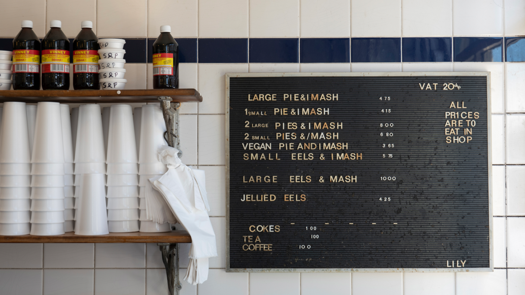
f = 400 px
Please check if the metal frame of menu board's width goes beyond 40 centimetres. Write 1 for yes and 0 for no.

1

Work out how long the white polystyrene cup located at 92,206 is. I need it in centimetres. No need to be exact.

16 centimetres

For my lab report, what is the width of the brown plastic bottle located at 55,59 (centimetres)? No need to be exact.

7 centimetres

